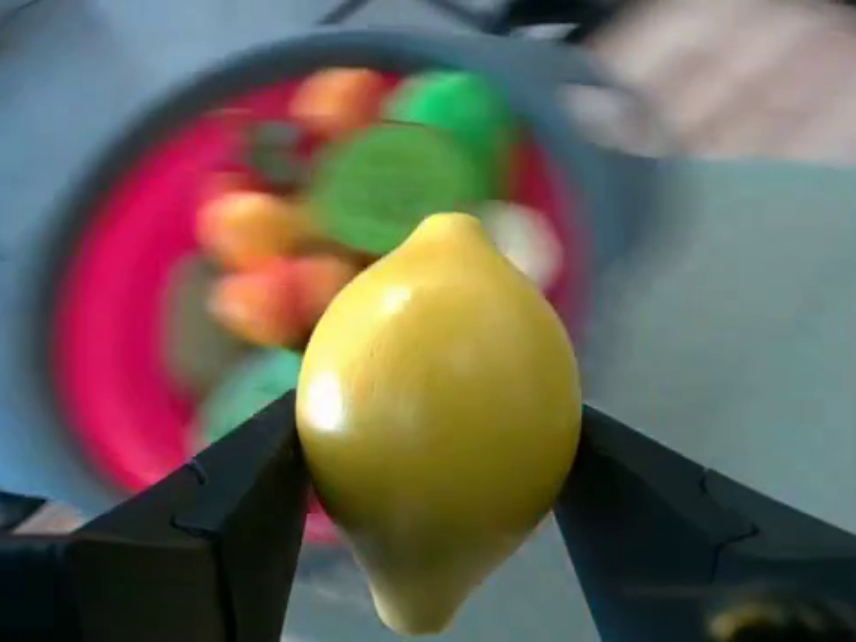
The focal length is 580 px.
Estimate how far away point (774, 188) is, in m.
0.243
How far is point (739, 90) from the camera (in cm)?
45.0
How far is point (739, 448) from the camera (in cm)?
20.3
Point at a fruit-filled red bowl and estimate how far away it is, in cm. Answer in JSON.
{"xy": [91, 339], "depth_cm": 21.1}
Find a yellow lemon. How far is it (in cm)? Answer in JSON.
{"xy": [439, 411], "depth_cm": 7.6}
